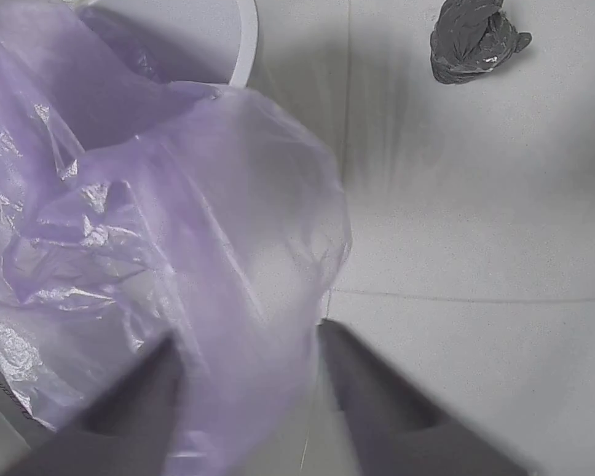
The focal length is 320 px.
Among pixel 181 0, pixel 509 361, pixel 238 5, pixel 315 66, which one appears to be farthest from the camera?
pixel 315 66

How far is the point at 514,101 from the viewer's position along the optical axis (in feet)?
1.053

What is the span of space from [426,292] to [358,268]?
2.93 inches

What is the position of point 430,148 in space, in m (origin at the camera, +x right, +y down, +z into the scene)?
(0.153, -0.095, 0.341)

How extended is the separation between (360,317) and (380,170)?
15.9cm

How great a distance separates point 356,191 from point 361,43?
0.209 metres

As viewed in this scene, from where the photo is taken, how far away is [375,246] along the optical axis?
34.2 cm

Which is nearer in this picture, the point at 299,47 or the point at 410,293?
the point at 410,293

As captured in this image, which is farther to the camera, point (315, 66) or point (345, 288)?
point (315, 66)

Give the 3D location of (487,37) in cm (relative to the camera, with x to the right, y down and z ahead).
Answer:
(18.3, -17.2, 23.5)

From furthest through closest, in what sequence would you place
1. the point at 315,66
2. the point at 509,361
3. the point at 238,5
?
1. the point at 315,66
2. the point at 509,361
3. the point at 238,5

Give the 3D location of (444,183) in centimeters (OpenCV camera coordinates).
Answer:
(16.1, -5.3, 33.3)

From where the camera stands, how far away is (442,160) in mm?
336

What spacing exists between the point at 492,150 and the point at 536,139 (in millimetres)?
58

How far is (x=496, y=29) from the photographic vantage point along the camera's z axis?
230mm

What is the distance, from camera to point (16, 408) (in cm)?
18.6

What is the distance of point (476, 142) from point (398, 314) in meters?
0.205

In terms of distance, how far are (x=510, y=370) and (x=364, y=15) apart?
47.0 centimetres

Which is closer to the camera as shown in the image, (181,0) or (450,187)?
(181,0)

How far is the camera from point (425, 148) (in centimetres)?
34.3

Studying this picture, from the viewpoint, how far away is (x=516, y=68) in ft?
1.064

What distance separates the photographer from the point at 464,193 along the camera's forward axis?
326 millimetres

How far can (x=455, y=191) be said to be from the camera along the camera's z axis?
0.329m
